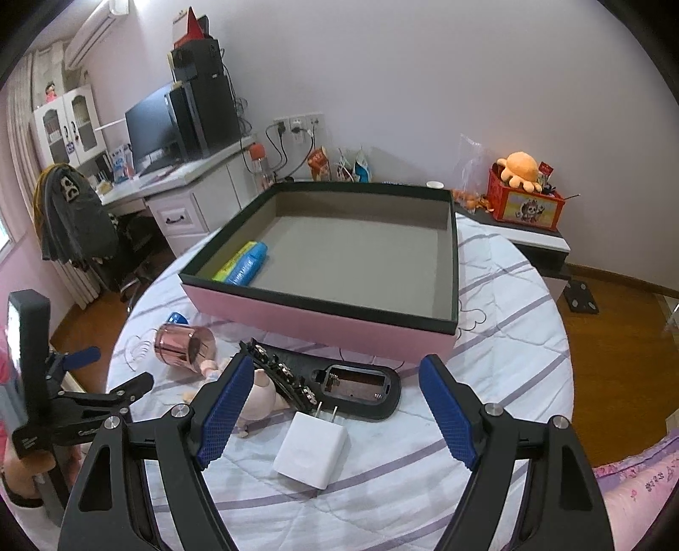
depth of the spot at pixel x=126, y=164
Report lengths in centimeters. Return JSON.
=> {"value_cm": 127.7}
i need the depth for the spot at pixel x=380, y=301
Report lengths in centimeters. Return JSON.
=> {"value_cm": 26.7}
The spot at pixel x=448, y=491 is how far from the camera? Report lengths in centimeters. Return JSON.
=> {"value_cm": 12.9}
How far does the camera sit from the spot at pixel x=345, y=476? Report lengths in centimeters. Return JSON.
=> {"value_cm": 15.2}
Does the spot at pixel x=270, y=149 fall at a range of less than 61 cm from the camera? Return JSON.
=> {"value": false}
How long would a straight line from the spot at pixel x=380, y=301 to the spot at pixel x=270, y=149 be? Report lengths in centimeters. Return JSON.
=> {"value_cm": 121.0}
